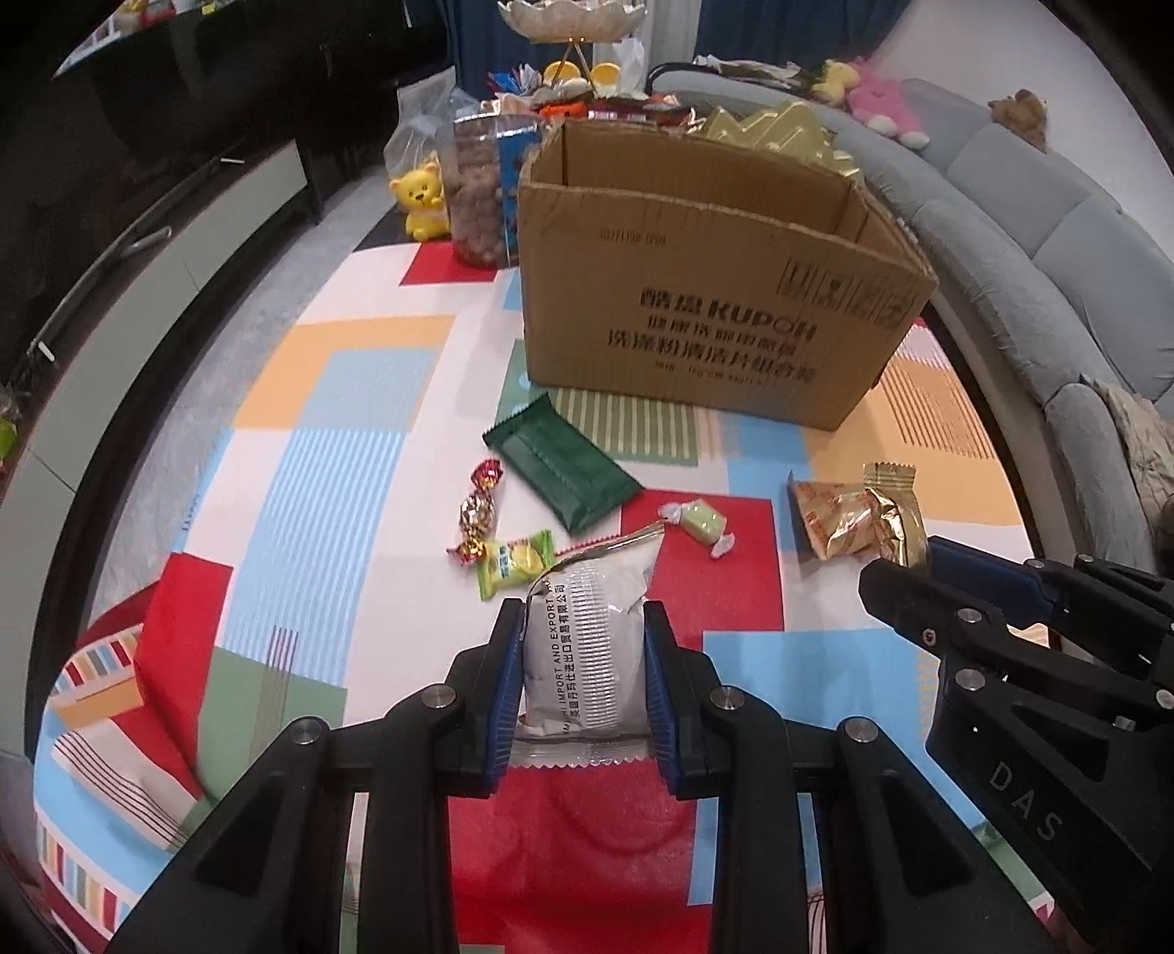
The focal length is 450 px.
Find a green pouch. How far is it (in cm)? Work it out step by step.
Location: (569, 472)
Edge pixels: (533, 488), (587, 438)
Size in pixels = √((587 - 533)² + (488 - 438)²) = 74 px
Actual size ≈ 4.6 cm
Depth = focal length · actual size / size in pixels = 450 · 4.6 / 74 = 28.0 cm
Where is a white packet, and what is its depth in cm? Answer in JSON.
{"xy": [585, 713], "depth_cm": 9.6}
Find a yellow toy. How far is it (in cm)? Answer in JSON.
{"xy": [417, 190], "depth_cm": 37.2}
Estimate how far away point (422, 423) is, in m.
0.294
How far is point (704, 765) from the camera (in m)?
0.066
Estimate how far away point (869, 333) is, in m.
0.212
